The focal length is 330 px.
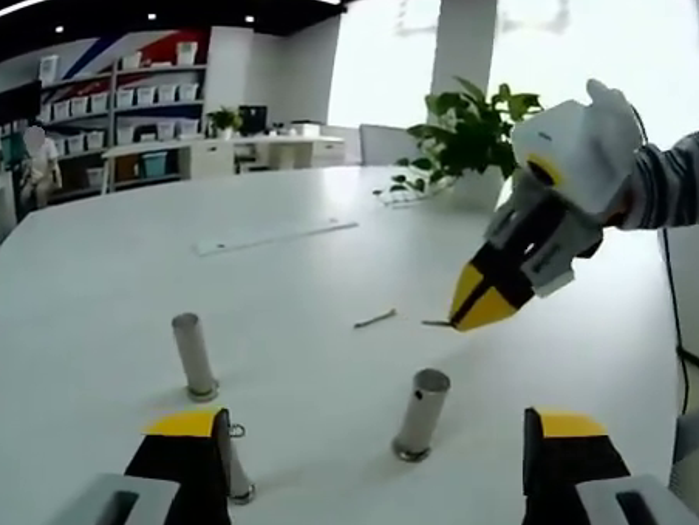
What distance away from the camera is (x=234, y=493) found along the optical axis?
0.449 feet

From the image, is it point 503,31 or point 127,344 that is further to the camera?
point 503,31

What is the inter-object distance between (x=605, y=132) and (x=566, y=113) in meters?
0.026

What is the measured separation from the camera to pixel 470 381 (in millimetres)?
248

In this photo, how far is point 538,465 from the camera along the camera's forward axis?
6.7 cm

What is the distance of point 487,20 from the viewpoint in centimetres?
213.2

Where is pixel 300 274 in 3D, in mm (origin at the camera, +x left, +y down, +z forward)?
(61, 15, 406)

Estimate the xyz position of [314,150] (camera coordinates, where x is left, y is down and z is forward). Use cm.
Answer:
(36.3, -113.7, 321.5)

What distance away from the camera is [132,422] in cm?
17.2

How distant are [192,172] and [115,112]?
2668 mm

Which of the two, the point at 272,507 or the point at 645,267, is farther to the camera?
the point at 645,267

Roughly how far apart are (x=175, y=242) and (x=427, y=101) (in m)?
0.742

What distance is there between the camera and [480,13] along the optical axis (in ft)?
7.091

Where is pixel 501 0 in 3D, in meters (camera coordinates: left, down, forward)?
(-1.319, -2.378, 2.011)

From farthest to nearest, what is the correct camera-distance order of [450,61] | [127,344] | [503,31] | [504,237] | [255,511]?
[450,61] > [503,31] > [127,344] > [504,237] > [255,511]

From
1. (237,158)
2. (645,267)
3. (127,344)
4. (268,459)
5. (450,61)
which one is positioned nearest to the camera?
(268,459)

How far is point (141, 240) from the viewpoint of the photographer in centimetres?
46.3

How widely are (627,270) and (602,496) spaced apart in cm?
76.9

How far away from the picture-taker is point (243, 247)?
0.469 m

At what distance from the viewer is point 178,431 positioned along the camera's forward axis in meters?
0.086

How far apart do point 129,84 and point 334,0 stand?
3.217m

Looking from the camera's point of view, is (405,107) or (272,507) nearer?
(272,507)

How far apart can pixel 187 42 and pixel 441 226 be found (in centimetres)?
534.6
